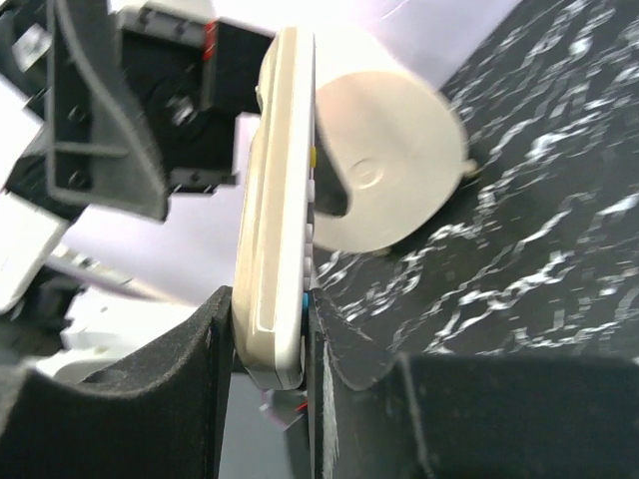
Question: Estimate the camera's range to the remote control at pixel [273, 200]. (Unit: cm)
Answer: 12.5 cm

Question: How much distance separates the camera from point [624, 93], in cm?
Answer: 46.0 cm

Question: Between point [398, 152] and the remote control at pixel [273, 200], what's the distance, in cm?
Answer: 39.4 cm

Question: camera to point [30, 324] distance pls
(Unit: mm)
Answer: 446 mm

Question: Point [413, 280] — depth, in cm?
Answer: 55.5 cm

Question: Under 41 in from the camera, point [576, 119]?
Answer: yep

